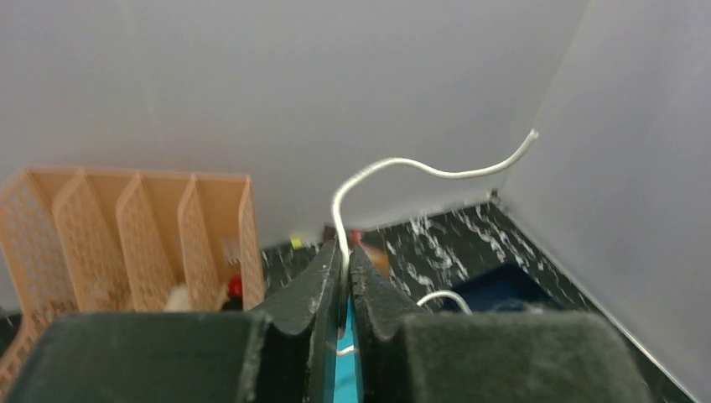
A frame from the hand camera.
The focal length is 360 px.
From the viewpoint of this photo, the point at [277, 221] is 31.0 in away.
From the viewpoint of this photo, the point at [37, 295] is 21.0 in away.
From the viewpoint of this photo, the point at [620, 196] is 28.1 in away.
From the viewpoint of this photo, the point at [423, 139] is 31.4 in away.
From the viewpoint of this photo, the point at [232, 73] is 22.1 in away.
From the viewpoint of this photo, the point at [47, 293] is 21.7 in away.
